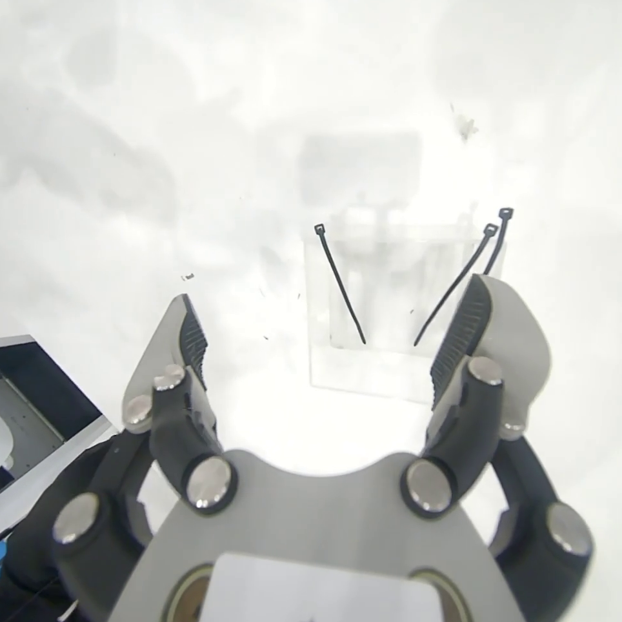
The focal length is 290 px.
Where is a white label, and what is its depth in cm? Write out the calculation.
Pixel: (312, 606)
Edges: (205, 598), (441, 598)
Size in pixels = 441 - 205 = 236 px
Physical size ≈ 3.8 cm
Distance = focal length × physical size / size in pixels = 290 × 3.8 / 236 = 4.7 cm
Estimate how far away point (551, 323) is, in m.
0.167
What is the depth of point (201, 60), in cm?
17.1
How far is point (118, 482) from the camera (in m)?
0.068
